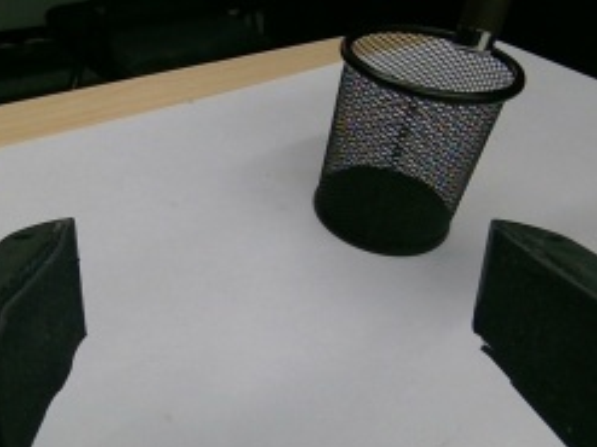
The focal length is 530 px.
The spot at (351,71) is at a depth of 263 mm.
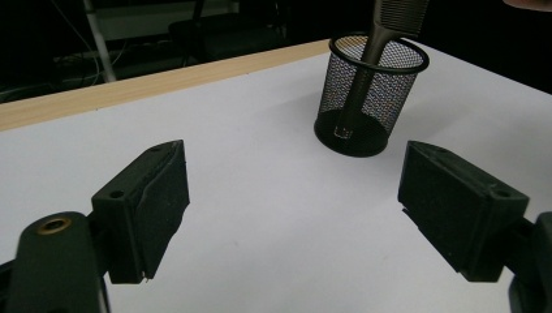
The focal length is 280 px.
The spot at (199,29) is at a depth of 935 mm.
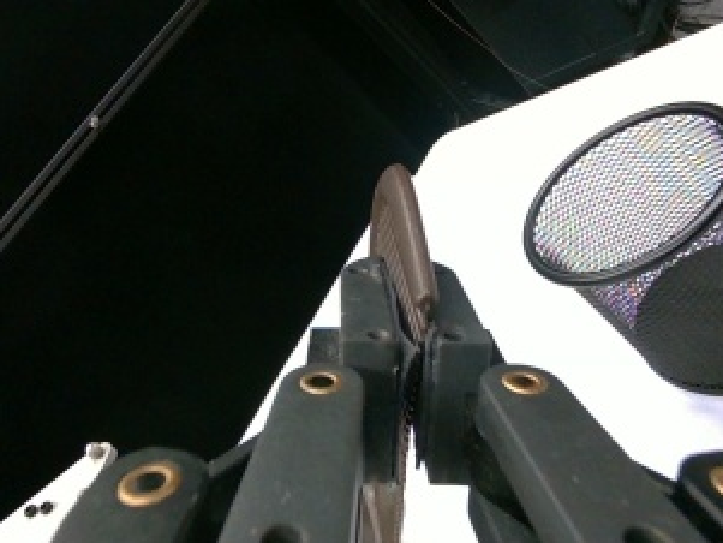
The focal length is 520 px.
The spot at (56,388) is at a depth of 1119 mm.
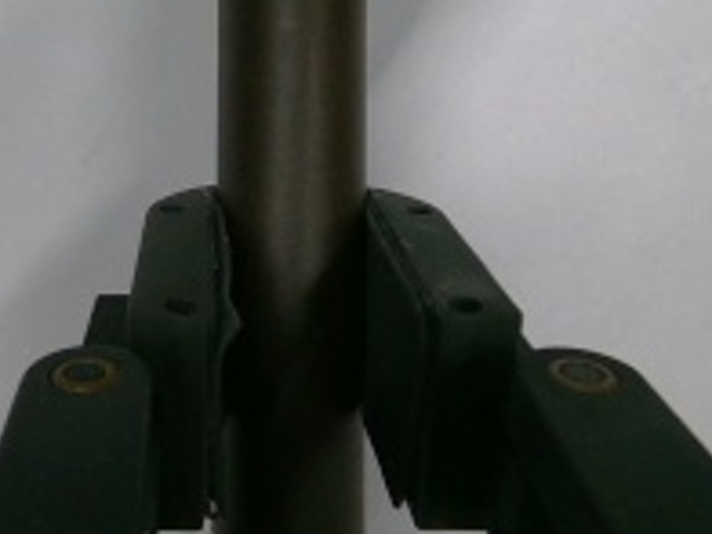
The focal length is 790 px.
The spot at (546,328) is at a depth of 140 mm.
